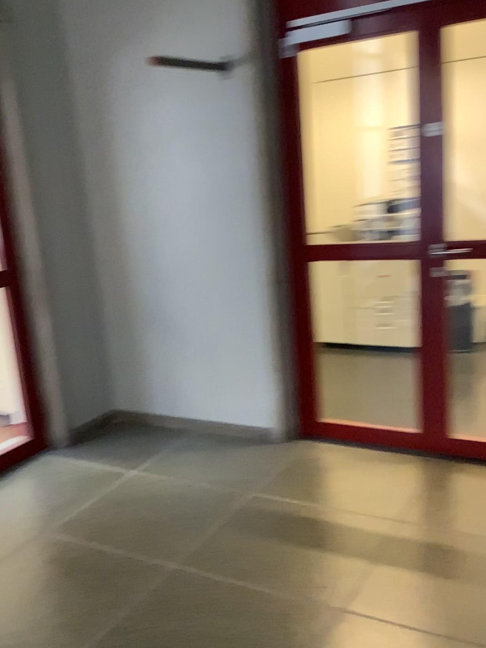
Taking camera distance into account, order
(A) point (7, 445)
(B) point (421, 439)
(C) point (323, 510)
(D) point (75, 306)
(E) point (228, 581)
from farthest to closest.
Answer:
(D) point (75, 306), (A) point (7, 445), (B) point (421, 439), (C) point (323, 510), (E) point (228, 581)

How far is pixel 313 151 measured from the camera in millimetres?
3711

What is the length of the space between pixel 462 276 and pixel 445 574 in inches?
56.7

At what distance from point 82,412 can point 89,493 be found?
0.94m

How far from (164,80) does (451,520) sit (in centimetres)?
268

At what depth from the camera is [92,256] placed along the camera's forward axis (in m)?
4.41

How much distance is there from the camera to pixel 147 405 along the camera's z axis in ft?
14.8

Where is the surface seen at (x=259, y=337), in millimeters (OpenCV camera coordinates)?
(88, 76, 4041)

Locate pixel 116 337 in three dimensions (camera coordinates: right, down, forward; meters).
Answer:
(-0.79, 0.08, 4.45)

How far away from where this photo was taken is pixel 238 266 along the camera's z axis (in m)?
3.99

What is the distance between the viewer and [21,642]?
244cm

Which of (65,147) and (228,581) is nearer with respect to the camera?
(228,581)

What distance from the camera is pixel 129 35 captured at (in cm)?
397

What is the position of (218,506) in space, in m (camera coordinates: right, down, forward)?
(-0.12, 0.86, 3.36)

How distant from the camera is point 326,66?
3558 millimetres

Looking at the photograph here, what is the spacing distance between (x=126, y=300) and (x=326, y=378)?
131cm

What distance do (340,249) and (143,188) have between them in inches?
48.2

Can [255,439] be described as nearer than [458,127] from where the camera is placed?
No

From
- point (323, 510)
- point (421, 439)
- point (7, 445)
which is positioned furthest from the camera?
point (7, 445)

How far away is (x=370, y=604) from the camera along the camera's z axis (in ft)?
8.28

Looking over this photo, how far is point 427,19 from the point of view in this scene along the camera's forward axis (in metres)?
3.27

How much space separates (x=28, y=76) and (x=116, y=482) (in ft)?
7.42

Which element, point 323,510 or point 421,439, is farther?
point 421,439
